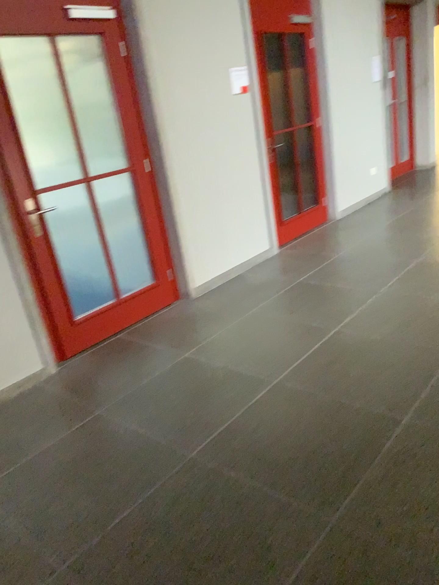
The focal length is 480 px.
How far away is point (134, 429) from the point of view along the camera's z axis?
241 cm

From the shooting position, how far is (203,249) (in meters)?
4.13

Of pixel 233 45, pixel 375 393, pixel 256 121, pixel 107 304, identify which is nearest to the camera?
pixel 375 393

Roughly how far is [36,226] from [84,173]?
0.51m

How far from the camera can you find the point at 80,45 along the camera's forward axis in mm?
3084

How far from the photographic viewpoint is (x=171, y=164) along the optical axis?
148 inches

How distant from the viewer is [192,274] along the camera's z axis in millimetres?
4035

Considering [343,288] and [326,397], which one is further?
[343,288]

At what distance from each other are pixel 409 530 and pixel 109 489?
46.1 inches

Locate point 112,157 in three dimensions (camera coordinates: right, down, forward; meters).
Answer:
(-0.81, -0.98, 3.69)

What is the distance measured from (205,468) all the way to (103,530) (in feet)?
1.56

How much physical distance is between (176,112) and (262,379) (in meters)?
2.20

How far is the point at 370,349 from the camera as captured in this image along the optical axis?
2.79m

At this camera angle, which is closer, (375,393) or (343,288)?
(375,393)

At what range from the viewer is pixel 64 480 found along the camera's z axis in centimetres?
214

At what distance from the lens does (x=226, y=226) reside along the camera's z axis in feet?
14.3

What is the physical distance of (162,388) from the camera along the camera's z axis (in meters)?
2.75

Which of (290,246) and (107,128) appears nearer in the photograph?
(107,128)

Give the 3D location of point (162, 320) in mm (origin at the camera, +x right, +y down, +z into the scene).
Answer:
(-426, 257, 3686)

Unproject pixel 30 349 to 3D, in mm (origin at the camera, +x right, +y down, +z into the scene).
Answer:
(-1165, 392, 2994)

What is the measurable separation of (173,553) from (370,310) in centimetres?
212

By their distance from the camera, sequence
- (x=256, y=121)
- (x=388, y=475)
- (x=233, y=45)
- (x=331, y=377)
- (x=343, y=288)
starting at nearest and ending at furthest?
(x=388, y=475), (x=331, y=377), (x=343, y=288), (x=233, y=45), (x=256, y=121)

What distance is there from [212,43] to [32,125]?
1779 millimetres
